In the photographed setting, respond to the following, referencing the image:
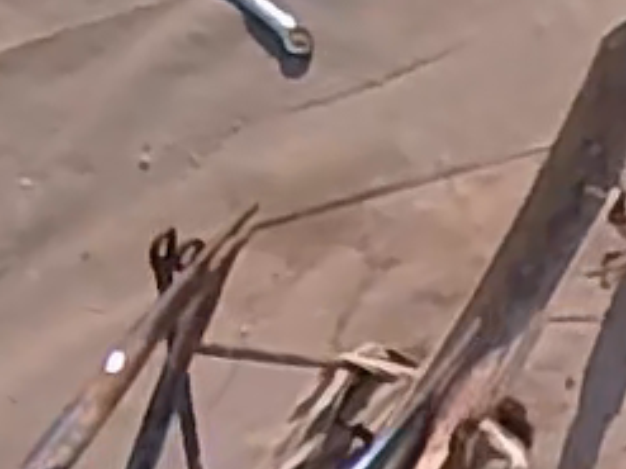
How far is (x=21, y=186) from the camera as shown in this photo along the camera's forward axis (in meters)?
1.143

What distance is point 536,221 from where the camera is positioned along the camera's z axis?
985 millimetres

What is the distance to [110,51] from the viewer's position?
116.5 centimetres

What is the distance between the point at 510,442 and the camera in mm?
1003

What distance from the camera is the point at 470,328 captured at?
3.264ft

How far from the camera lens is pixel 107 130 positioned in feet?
3.785

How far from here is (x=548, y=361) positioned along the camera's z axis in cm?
107.0
